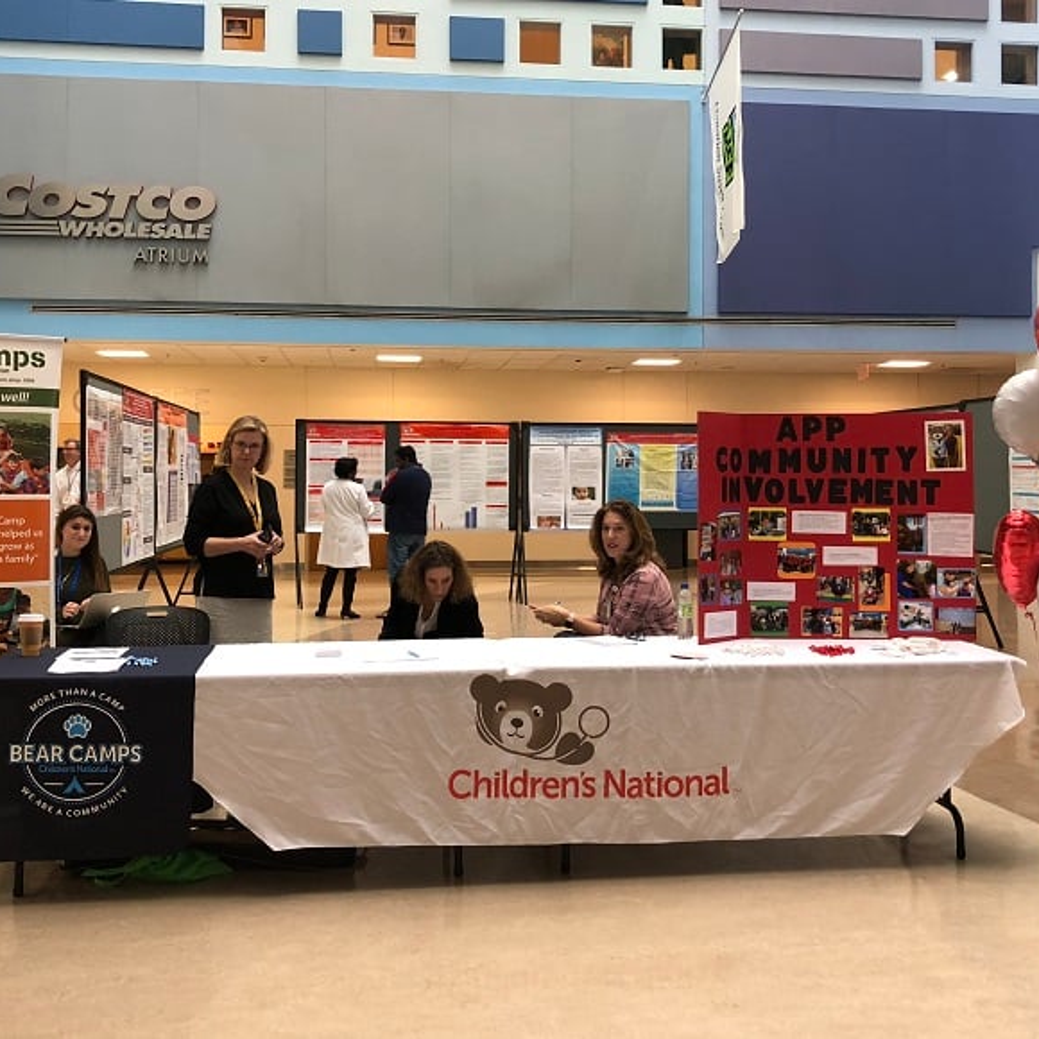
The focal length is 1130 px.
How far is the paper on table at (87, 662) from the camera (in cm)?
372.3
